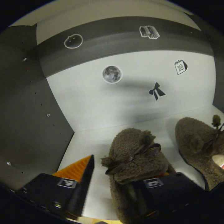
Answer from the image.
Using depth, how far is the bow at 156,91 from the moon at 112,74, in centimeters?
about 12.4 cm
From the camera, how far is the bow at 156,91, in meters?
about 0.235 m
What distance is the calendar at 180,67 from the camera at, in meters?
about 0.190 m
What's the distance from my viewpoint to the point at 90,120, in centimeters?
about 28.6 cm
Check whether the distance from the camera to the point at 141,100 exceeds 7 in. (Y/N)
Y
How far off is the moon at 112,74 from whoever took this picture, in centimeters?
about 21.0 cm
